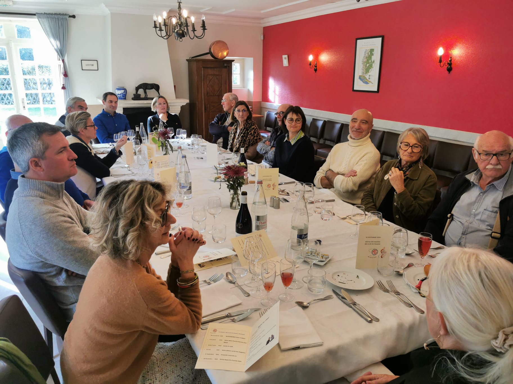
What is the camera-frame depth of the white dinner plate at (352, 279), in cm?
148.8
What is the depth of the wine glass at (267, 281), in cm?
130.4
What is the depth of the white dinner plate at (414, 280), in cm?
150.0
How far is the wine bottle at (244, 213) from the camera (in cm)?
189.5
